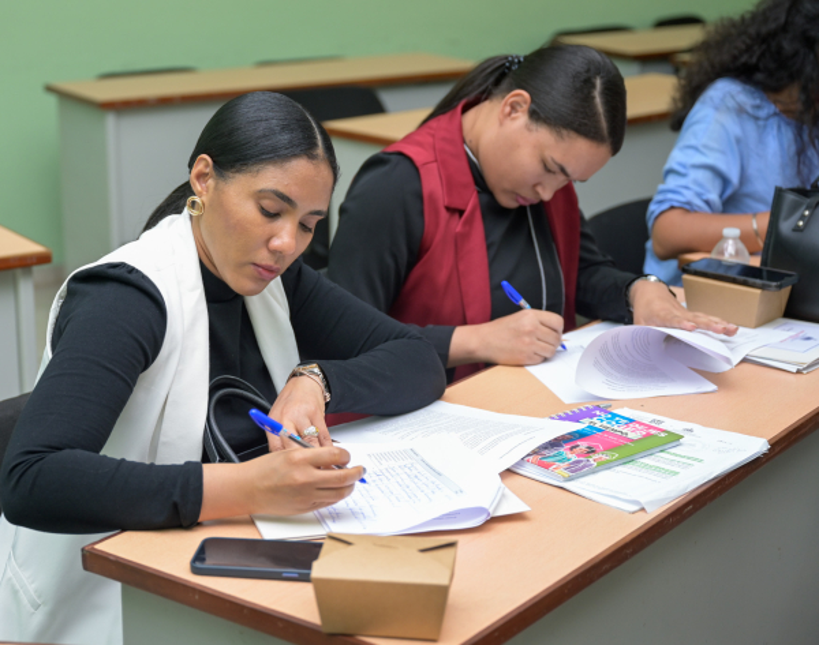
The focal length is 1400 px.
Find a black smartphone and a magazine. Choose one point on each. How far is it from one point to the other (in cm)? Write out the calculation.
Black smartphone: pixel (255, 558), depth: about 126.7 cm
Magazine: pixel (594, 445), depth: about 153.4 cm
Gap across the image: about 35.1 cm
Depth gap = 153.4 - 126.7 = 26.7 cm
Total distance = sqrt(gap across the image^2 + depth gap^2) = sqrt(35.1^2 + 26.7^2) = 44.1 cm
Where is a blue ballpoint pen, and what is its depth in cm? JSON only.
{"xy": [284, 431], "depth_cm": 142.6}
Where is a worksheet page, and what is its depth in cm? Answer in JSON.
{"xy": [318, 531], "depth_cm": 131.9}
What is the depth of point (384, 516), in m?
1.341
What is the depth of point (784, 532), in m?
1.741
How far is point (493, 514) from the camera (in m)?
1.374
